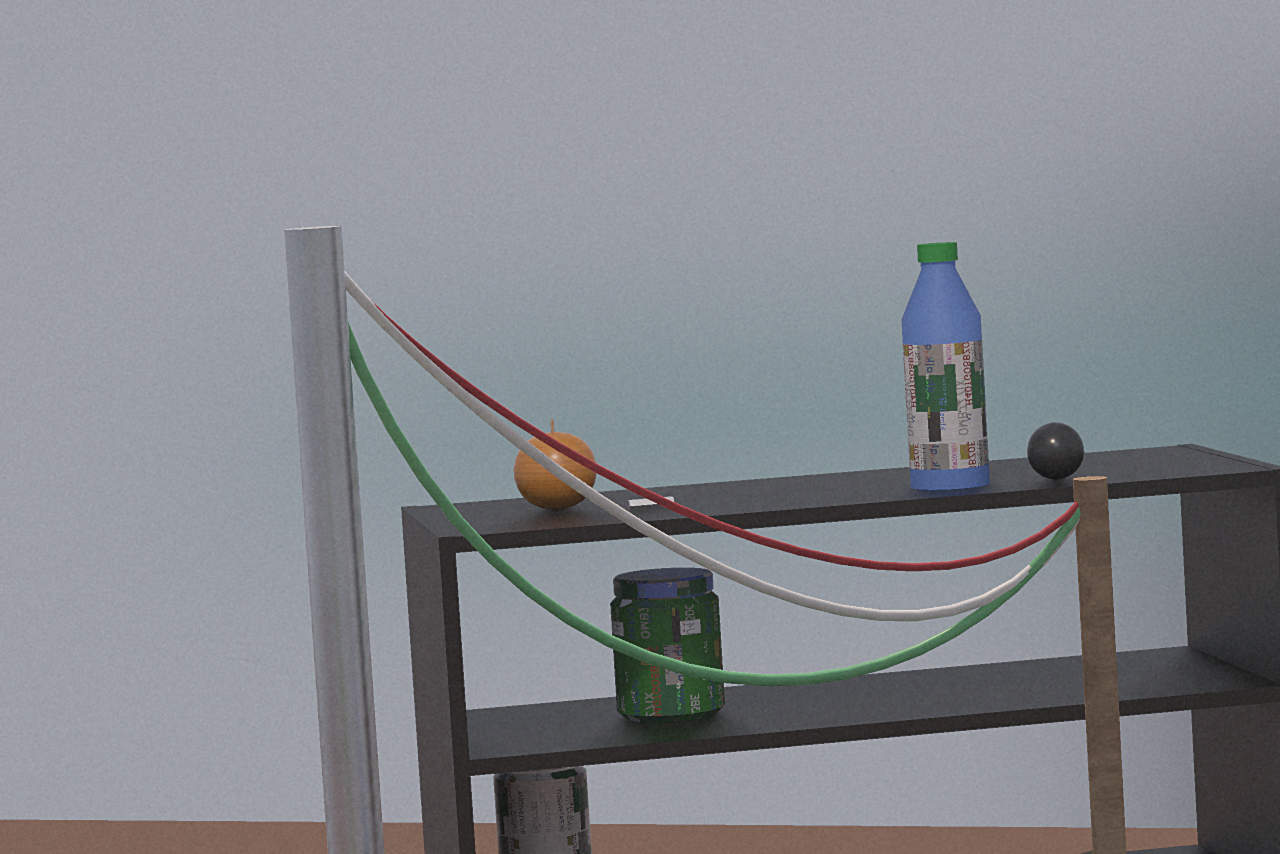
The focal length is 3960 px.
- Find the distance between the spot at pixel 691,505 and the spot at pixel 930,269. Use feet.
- They're about 0.8 ft apart.
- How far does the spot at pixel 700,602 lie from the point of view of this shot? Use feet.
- Somewhere near 9.7 ft.
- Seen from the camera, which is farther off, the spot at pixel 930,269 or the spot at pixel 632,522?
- The spot at pixel 930,269 is farther.
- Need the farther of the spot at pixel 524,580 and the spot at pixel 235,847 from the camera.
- The spot at pixel 235,847 is further away.
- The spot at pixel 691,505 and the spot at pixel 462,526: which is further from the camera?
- The spot at pixel 691,505, by depth.
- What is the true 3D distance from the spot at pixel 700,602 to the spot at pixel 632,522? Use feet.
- Looks like 5.2 ft.
